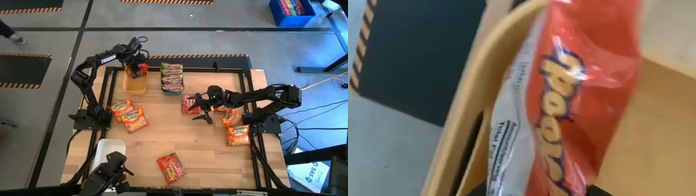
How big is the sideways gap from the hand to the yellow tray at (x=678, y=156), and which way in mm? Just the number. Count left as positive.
-89
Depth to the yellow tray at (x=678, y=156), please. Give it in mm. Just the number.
162
